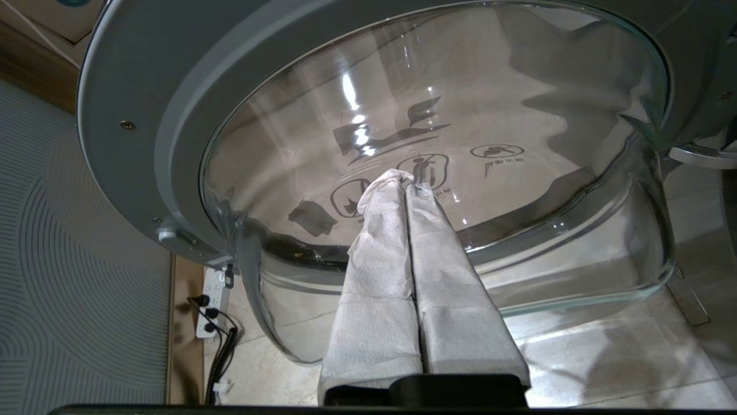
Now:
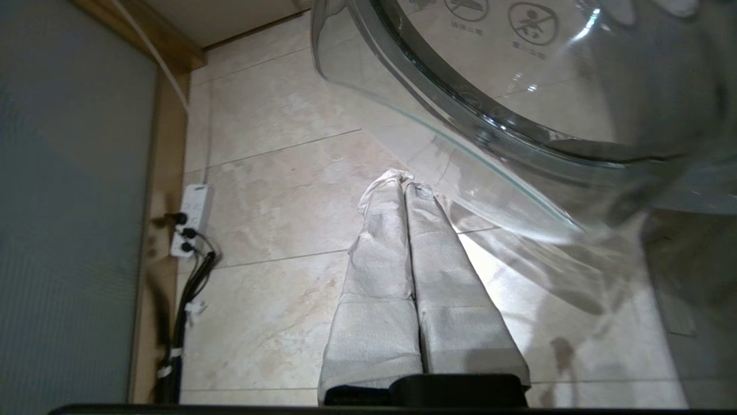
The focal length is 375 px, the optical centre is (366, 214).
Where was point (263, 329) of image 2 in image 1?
[290, 397]
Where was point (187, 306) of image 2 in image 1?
[215, 387]
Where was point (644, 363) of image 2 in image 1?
[671, 361]
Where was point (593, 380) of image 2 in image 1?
[625, 389]
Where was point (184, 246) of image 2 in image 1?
[208, 327]
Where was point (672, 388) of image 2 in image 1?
[709, 383]
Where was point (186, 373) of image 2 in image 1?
out of view
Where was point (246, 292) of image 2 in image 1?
[270, 362]
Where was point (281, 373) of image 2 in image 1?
out of view
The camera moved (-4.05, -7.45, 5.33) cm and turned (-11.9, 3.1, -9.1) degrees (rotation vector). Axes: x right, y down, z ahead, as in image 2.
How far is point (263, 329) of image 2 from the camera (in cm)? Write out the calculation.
In image 1: (290, 397)
Lens distortion: small
Without the rotation = (290, 397) rotated by (11.9, -3.1, 9.1) degrees = (254, 296)
Disparity in y = 296 - 329 = -33 px
Pixels from centre = 296 - 214 = 82 px
Depth = (focal length · move down - pixels from centre · move ahead) / disparity = (375 · (-7.45) - 82 · 5.33) / (-33) = (-2793.75 - 437.06) / (-33) = -3230.81 / (-33) = 97.9 cm
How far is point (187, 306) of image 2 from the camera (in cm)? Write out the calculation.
In image 1: (215, 387)
Lens distortion: small
Without the rotation = (215, 387) rotated by (11.9, -3.1, 9.1) degrees = (183, 277)
Disparity in y = 277 - 306 = -29 px
Pixels from centre = 277 - 214 = 63 px
Depth = (focal length · move down - pixels from centre · move ahead) / disparity = (375 · (-7.45) - 63 · 5.33) / (-29) = (-2793.75 - 335.79) / (-29) = -3129.54 / (-29) = 107.9 cm
